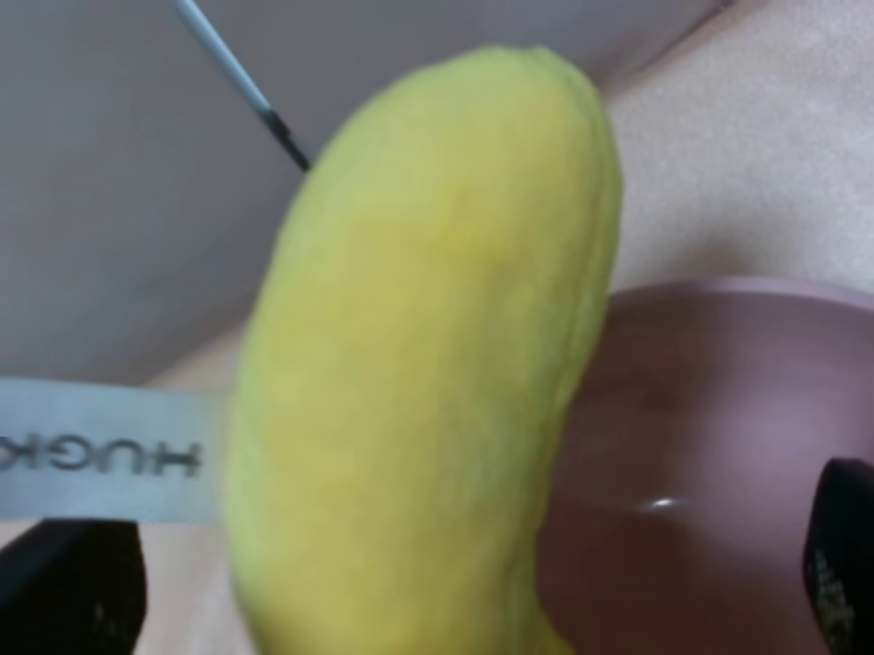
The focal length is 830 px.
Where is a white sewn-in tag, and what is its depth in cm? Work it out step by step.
Position in the image: (89, 450)
Edges: (109, 518), (112, 386)
Span in the image = √((112 − 109)² + (518 − 386)²) = 132 px
Actual span ≈ 1.5 cm
Depth = focal length × actual span / span in the image = 830 × 1.5 / 132 = 9.4 cm
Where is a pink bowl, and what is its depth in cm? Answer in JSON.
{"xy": [720, 396], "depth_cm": 18.7}
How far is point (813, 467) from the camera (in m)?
0.180
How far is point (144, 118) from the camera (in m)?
0.203
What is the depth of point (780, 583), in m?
0.183
